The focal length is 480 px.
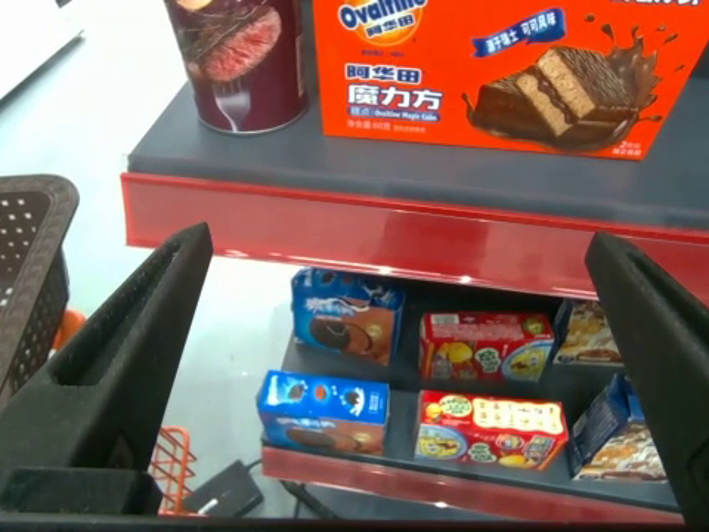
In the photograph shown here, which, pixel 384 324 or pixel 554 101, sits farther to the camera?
pixel 384 324

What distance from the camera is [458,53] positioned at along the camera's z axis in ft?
0.737

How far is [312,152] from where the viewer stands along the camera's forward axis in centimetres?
25.8

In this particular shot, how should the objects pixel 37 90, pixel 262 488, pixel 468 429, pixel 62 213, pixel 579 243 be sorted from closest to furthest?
pixel 579 243 → pixel 62 213 → pixel 468 429 → pixel 262 488 → pixel 37 90

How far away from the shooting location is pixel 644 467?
0.478 metres

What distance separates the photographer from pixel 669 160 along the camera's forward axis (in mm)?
251

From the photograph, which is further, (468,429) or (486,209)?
(468,429)

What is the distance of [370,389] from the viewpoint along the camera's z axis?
495mm

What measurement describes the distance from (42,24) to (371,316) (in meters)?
2.166

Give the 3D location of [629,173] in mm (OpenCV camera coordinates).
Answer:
(140, -47, 244)

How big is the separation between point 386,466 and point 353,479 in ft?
0.144

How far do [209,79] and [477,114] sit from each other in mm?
140

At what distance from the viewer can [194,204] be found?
0.835ft

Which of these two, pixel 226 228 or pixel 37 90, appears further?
pixel 37 90

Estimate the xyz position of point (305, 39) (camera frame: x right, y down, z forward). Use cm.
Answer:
(-2.8, -13.0, 27.8)

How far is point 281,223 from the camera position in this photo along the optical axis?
252 mm

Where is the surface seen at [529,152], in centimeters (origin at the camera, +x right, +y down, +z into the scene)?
(9.3, -6.0, 25.6)

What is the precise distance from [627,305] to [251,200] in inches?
7.34

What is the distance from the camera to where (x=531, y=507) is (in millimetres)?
523

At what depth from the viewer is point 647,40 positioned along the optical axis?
20.5 cm

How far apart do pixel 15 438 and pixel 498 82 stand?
229 mm

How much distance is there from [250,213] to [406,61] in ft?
0.353

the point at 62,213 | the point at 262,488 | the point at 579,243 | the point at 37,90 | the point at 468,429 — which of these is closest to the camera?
the point at 579,243
